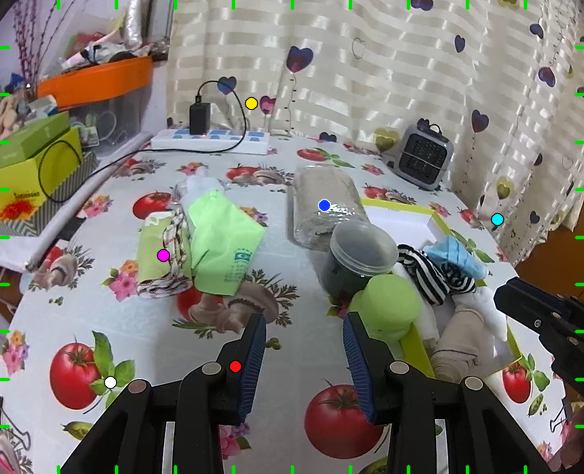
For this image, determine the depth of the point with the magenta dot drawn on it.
Roughly 22.3 centimetres.
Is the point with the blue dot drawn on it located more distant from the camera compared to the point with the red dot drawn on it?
Yes.
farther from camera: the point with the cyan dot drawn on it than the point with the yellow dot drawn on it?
Yes.
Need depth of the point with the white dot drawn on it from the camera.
Roughly 14.8 centimetres.
